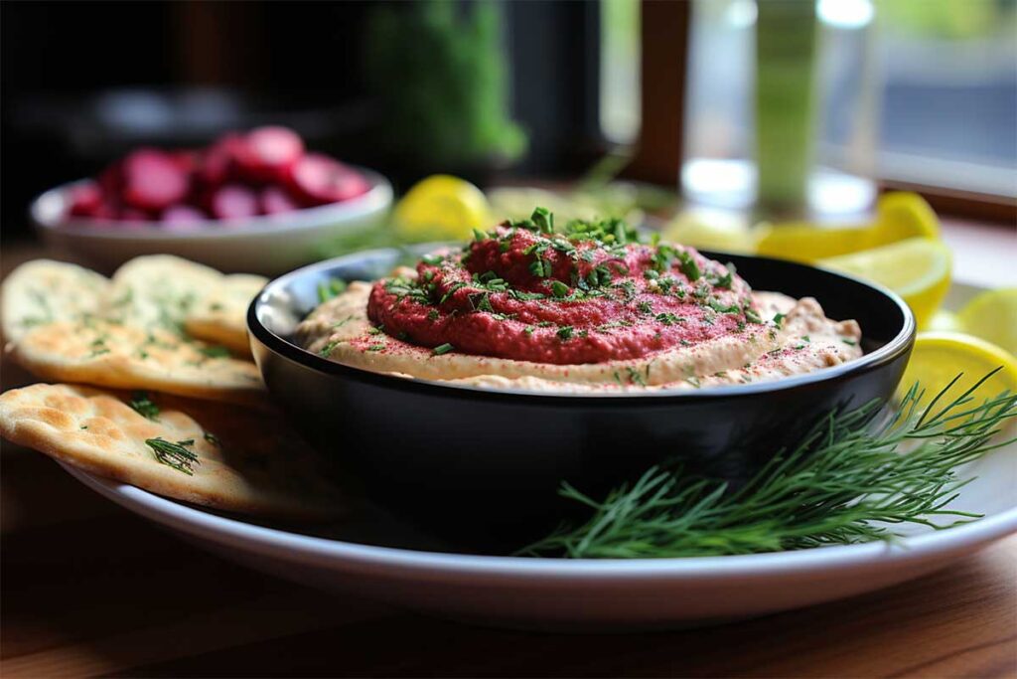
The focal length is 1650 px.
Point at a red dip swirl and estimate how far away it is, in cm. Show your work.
Location: (562, 294)
Edges: (370, 297), (749, 294)
Size in the image = √((749 − 370)² + (297 − 294)²) = 379 px
Actual size ≈ 9.5 cm
Distance = focal length × actual size / size in the image = 1650 × 9.5 / 379 = 41.4 cm
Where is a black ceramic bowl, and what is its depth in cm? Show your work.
Location: (552, 432)
Edges: (298, 427), (893, 387)
Size in the image = √((893 − 298)² + (427 − 387)²) = 596 px
Actual size ≈ 13.6 cm
Distance = focal length × actual size / size in the image = 1650 × 13.6 / 596 = 37.7 cm
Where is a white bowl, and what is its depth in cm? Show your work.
Location: (211, 236)
Edges: (46, 239), (384, 214)
Size in the image = √((384 − 46)² + (239 − 214)²) = 339 px
Actual size ≈ 13.6 cm
Distance = focal length × actual size / size in the image = 1650 × 13.6 / 339 = 66.2 cm
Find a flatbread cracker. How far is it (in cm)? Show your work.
Location: (138, 361)
Edges: (18, 342), (262, 383)
Size in the image = √((262 − 18)² + (383 − 342)²) = 247 px
Actual size ≈ 6.7 cm
Distance = focal length × actual size / size in the image = 1650 × 6.7 / 247 = 44.8 cm
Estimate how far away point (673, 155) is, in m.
0.94
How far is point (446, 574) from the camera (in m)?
0.33
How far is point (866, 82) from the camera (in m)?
0.78
